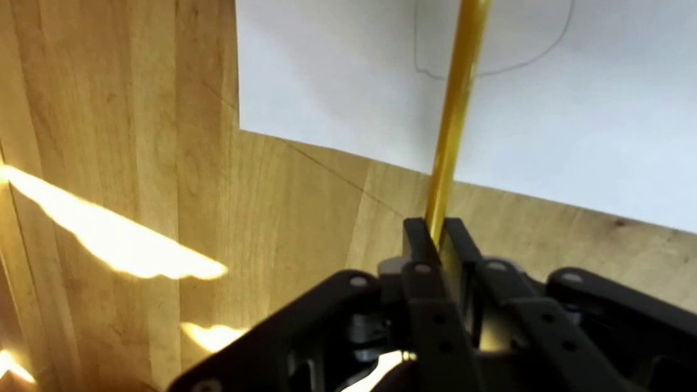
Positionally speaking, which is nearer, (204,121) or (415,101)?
(415,101)

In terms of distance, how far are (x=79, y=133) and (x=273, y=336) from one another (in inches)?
10.06

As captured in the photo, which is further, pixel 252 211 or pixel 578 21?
pixel 252 211

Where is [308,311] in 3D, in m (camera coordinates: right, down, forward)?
(-0.009, 0.027, 0.108)

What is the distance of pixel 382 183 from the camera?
0.213 metres

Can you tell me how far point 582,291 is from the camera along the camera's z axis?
0.115 metres

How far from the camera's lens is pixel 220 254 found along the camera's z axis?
282 mm

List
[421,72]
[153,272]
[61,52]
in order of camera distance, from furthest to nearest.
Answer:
[153,272], [61,52], [421,72]

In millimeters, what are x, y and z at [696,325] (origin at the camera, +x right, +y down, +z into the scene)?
(77, 29, 101)

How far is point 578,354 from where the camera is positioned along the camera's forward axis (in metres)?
0.086

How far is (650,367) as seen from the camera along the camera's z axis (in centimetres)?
10.1

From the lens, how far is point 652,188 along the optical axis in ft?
0.542

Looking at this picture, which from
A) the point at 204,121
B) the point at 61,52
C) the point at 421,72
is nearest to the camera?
the point at 421,72

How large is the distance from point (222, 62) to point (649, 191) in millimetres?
191

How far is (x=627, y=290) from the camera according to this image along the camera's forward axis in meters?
0.115

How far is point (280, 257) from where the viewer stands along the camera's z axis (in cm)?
26.2

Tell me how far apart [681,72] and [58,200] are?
368 millimetres

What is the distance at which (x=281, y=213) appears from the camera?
24.7cm

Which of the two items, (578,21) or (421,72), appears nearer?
(578,21)

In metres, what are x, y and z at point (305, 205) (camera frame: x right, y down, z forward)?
(-0.022, 0.005, 0.238)

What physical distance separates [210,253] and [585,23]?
0.232m

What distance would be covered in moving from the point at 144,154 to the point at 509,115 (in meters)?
0.207

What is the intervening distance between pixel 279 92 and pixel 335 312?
0.446 ft
